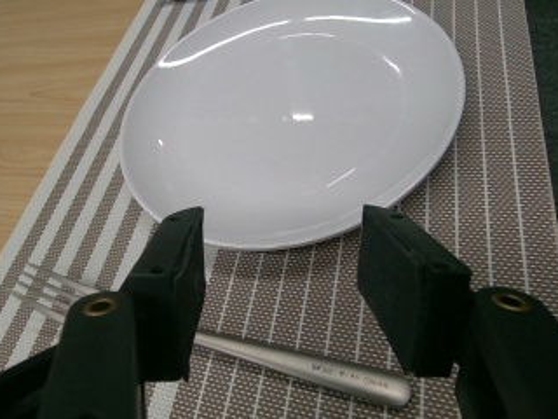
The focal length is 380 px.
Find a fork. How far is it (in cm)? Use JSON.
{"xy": [374, 384], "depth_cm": 14.7}
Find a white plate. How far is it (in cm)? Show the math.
Pixel: (290, 124)
Edges: (122, 124), (455, 124)
Span in pixels = 455 − 122 = 333 px
Physical span ≈ 19.5 cm
Depth = focal length × physical span / span in pixels = 380 × 19.5 / 333 = 22.3 cm
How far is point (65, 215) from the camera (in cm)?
24.7
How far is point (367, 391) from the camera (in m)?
0.147
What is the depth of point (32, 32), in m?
0.391
